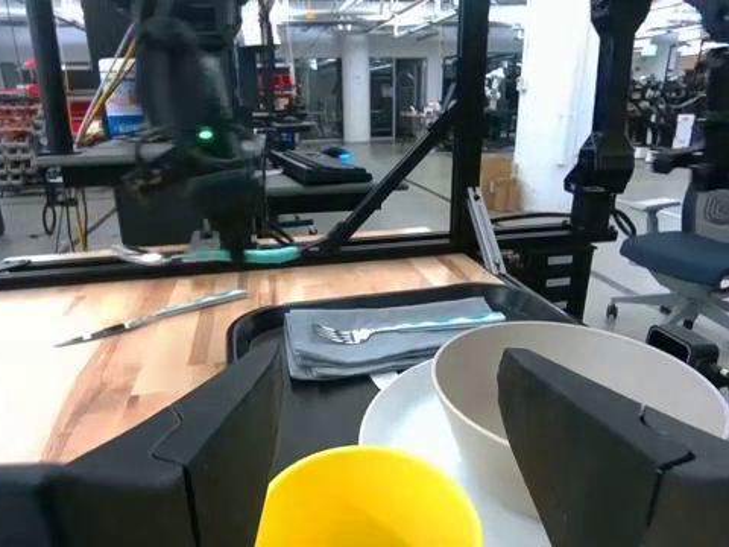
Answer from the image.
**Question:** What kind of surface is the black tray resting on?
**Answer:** A wooden tabletop

**Question:** Compare the table knife at (190,307) with the bowl at (476,398): which one is closer to the camera?
**Answer:** the bowl

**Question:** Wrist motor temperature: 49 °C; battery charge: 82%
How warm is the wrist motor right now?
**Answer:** The wrist motor is at 49 °C.

**Question:** Estimate the camera's range to the point at (207,300). Use cm.
**Answer:** about 63.4 cm

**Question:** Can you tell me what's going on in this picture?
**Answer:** A gripper is held over a wooden table with a black tray holding a folded grey napkin, a fork and some dishes, in a workshop-like room.

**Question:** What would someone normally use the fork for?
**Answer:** Eating food

